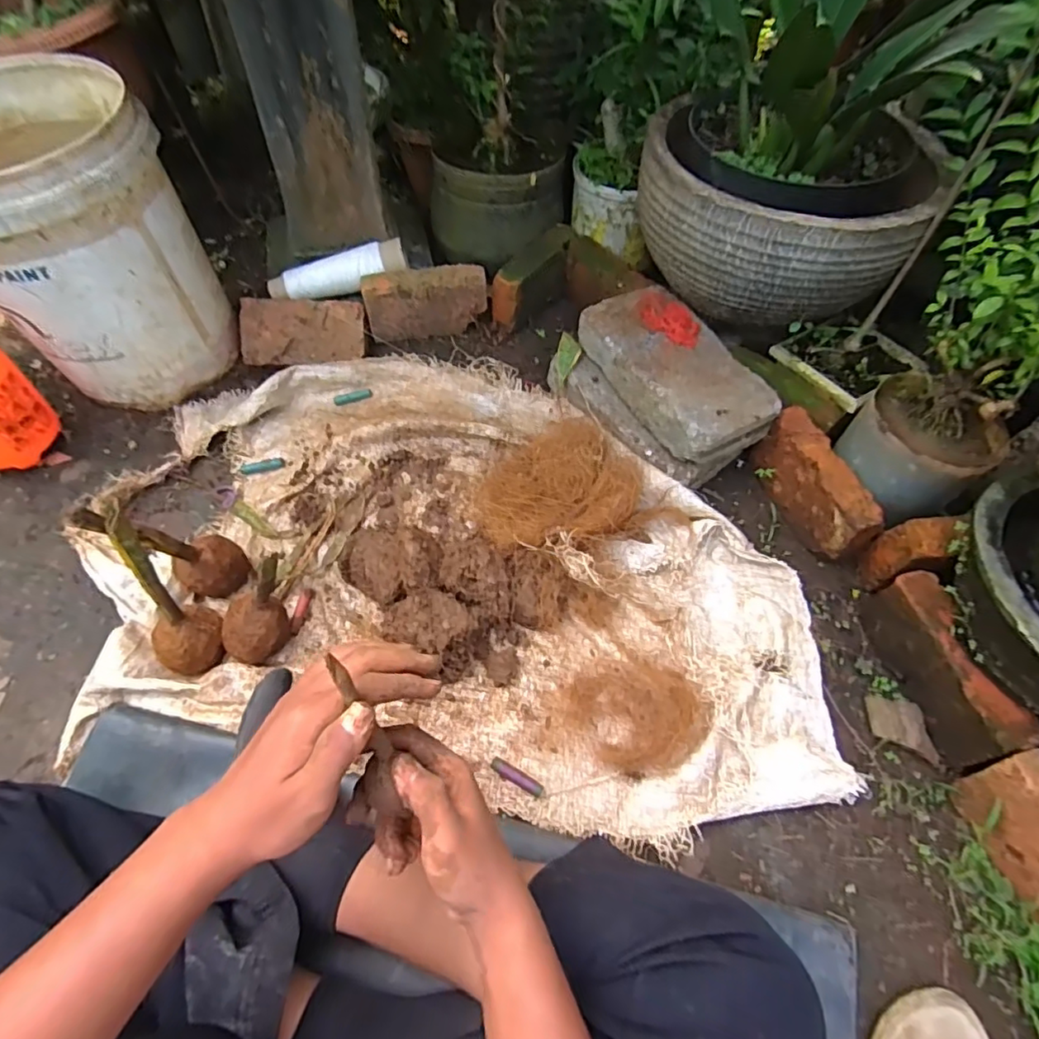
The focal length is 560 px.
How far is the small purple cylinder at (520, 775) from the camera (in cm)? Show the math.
Opposite edges: (490, 762), (544, 794)
Physical size ≈ 6.7 cm
Size in the image = √((544 - 490)² + (794 - 762)²) = 63 px
Distance = focal length · physical size / size in the image = 560 · 6.7 / 63 = 59.6 cm
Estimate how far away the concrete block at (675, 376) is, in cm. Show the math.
Opposite edges: (600, 301), (744, 439)
Physical size ≈ 28.1 cm
Size in the image = √((744 - 600)² + (439 - 301)²) = 199 px
Distance = focal length · physical size / size in the image = 560 · 28.1 / 199 = 79.1 cm
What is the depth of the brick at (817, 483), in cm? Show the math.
Opposite edges: (770, 430), (861, 551)
Physical size ≈ 20.2 cm
Size in the image = √((861 - 770)² + (551 - 430)²) = 151 px
Distance = focal length · physical size / size in the image = 560 · 20.2 / 151 = 74.9 cm
